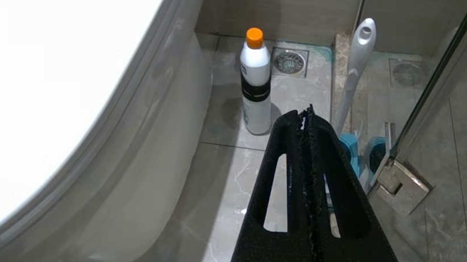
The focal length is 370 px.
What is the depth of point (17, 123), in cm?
36.6
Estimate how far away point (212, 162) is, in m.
0.850
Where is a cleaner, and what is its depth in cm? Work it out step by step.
Position in the image: (255, 83)
Edge pixels: (241, 82), (270, 81)
Apparent span = sqrt((270 - 241)**2 + (82 - 81)**2) = 29 px
Real span ~ 5.9 cm
Depth = focal length * real span / apparent span = 370 * 5.9 / 29 = 75.3 cm
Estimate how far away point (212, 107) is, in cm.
93.1
